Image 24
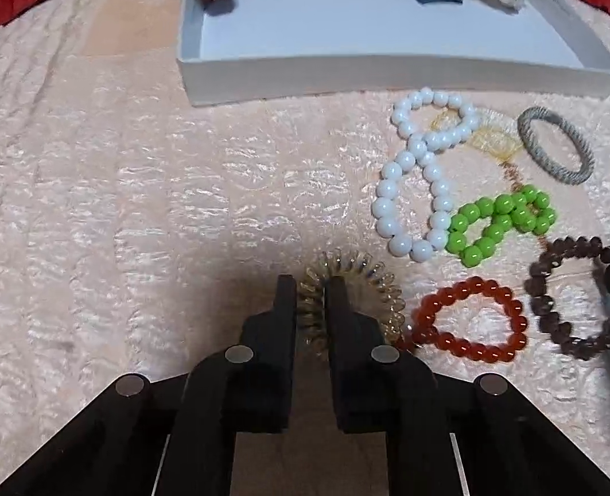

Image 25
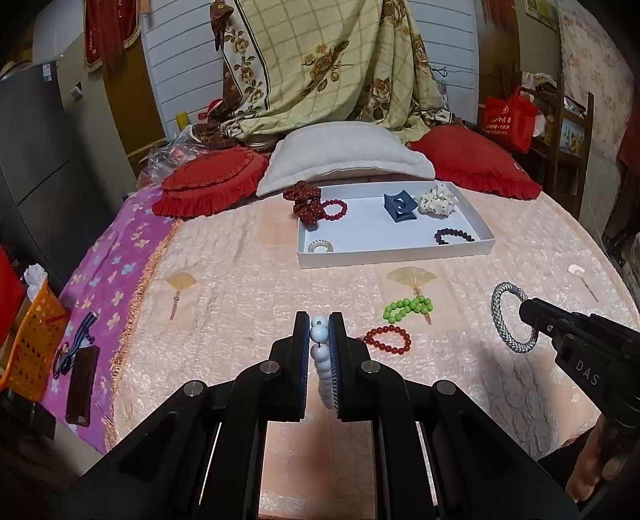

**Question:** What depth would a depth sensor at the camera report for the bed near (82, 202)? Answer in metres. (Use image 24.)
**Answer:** 0.15 meters

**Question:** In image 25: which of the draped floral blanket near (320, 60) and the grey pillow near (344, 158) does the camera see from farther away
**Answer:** The draped floral blanket

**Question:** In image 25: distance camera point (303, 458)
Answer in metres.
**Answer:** 0.19 meters

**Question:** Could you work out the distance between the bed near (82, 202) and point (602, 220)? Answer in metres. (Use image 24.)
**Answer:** 0.29 meters

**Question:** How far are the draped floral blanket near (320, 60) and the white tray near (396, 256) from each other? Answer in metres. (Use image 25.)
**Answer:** 0.93 meters

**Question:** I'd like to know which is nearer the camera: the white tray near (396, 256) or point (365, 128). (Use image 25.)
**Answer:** The white tray near (396, 256)

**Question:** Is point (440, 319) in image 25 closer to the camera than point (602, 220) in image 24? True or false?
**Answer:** False

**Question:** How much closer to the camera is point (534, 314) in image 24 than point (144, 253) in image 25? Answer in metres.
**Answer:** 0.35 meters

